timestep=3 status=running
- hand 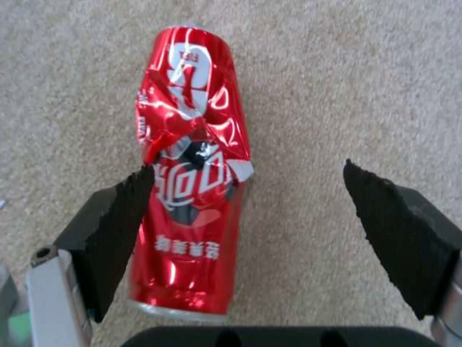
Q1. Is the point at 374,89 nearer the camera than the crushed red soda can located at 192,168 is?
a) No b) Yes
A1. a

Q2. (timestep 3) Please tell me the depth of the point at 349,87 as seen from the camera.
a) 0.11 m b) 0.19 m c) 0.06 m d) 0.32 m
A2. b

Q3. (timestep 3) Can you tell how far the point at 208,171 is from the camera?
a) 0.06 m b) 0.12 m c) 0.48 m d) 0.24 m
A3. b

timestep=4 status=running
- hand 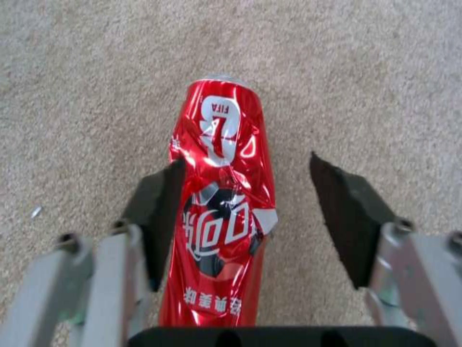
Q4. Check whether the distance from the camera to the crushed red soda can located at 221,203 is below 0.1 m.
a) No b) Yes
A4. a

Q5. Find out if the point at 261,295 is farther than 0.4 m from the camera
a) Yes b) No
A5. b

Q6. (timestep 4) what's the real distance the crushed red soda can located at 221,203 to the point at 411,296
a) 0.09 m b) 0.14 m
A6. a

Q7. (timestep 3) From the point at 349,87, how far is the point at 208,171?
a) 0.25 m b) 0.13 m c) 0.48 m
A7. b

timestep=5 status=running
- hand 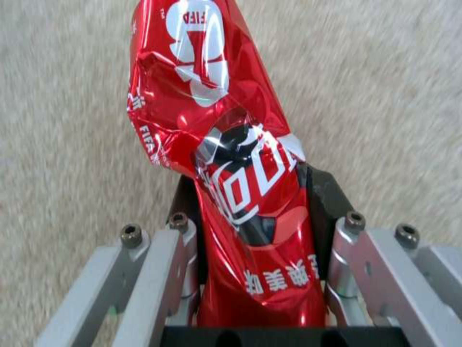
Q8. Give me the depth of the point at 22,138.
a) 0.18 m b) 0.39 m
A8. a

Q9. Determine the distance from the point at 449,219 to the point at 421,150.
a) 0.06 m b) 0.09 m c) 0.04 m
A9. c

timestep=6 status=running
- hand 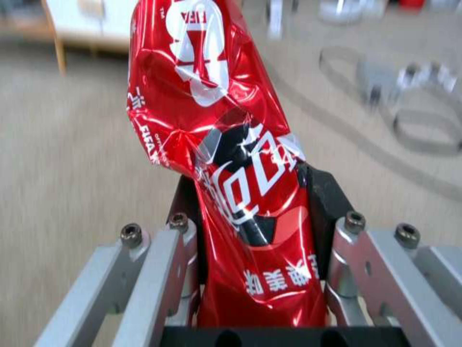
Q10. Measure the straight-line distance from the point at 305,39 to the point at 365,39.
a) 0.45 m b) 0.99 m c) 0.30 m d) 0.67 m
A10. a

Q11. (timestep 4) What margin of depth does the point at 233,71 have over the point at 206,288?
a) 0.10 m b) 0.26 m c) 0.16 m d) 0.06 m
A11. a

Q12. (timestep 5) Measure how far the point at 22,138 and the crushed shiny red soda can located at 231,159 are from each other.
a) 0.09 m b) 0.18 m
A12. b

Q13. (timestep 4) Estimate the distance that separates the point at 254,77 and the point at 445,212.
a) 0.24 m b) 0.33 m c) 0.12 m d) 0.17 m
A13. d

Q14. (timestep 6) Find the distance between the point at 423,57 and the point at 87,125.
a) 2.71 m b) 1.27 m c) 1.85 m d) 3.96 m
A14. c

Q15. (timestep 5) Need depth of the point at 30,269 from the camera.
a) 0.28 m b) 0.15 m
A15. b

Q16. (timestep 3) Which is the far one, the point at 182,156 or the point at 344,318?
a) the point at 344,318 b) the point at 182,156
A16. a

